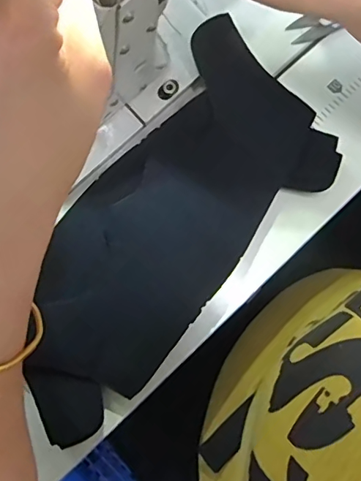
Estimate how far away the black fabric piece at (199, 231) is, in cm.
35.5
